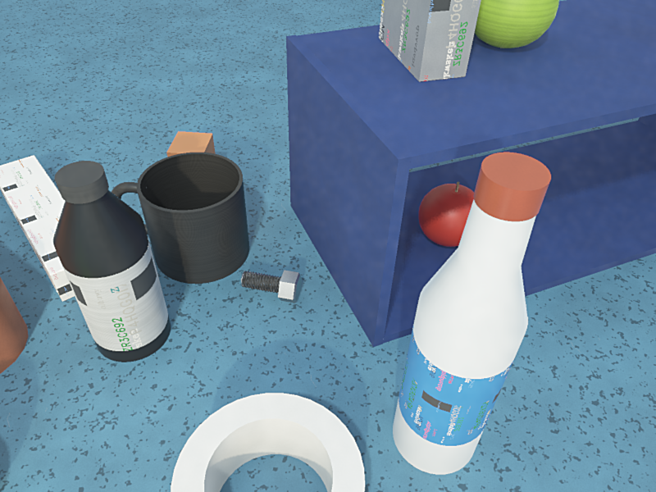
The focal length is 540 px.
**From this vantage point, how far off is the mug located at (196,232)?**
45.8 cm

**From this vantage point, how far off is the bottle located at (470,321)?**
27.3 cm

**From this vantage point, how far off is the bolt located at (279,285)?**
47.6 cm

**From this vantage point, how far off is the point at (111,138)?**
68.1 cm

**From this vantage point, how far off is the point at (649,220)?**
57.2 cm

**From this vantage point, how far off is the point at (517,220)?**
23.8 cm

